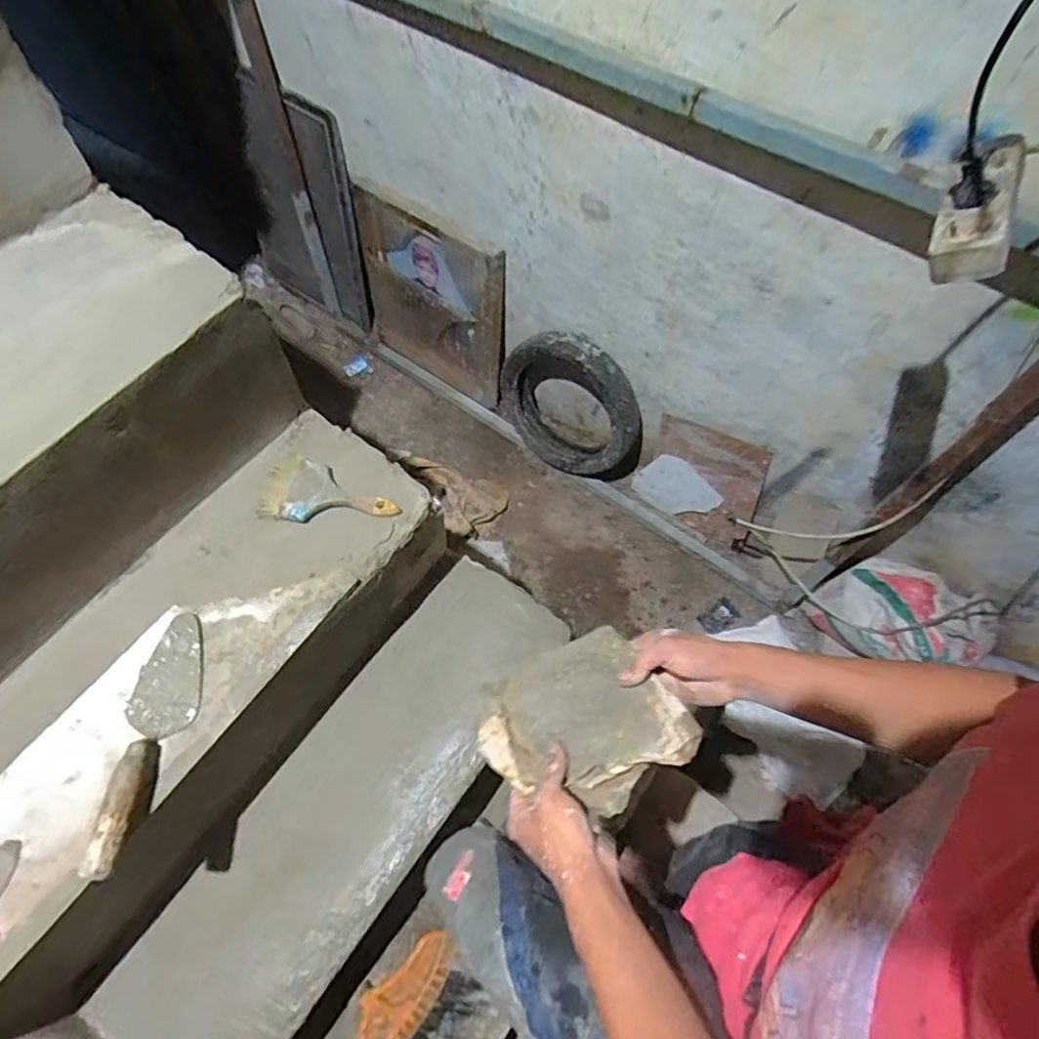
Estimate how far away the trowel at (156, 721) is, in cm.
72.8
